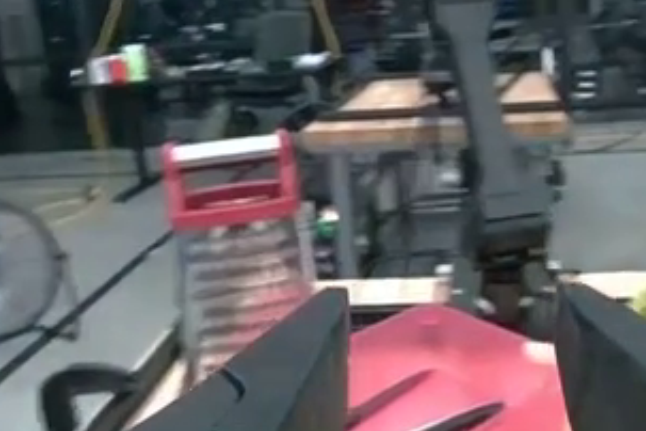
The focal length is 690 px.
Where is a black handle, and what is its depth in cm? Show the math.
Location: (84, 380)
Opposite edges: (42, 419), (113, 367)
Size in the image = sqrt((113 - 42)^2 + (419 - 367)^2) = 88 px
True size: about 8.7 cm
Distance from the camera = focal length * true size / size in the image = 690 * 8.7 / 88 = 68.2 cm
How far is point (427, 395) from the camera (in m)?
0.662
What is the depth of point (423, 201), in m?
3.550
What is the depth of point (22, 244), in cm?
279.3
